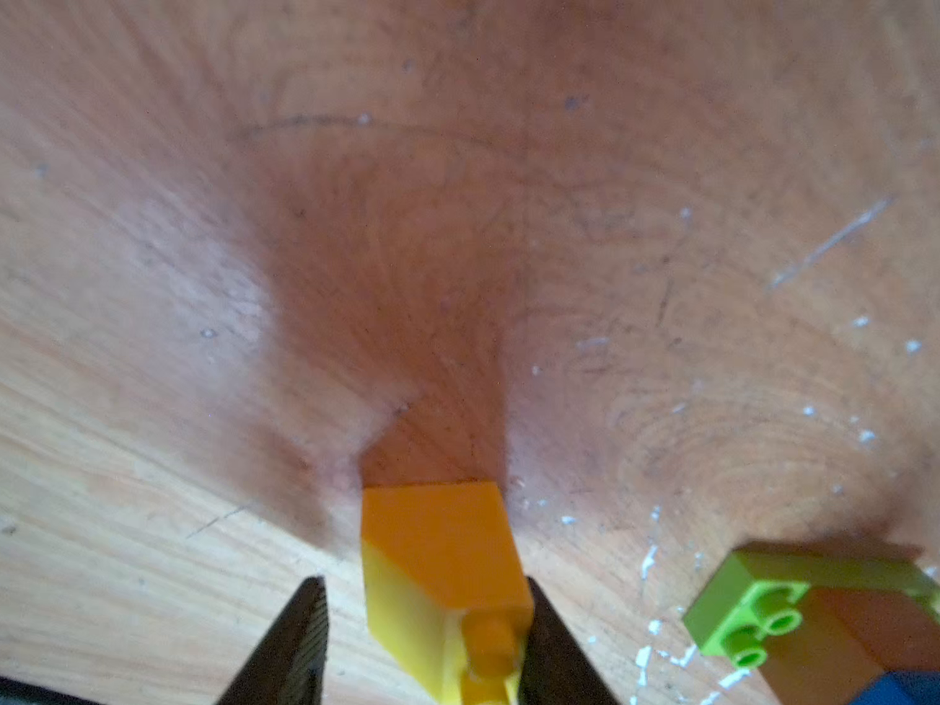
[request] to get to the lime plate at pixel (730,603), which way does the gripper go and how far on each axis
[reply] Should be 3.5 inches right, 0.8 inches down and 0.5 inches forward.
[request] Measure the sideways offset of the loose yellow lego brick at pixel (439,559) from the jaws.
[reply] 0.2 inches right, more or less.
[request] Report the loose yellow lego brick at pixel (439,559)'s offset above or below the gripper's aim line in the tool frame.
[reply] Shift 0.7 inches up to line up.
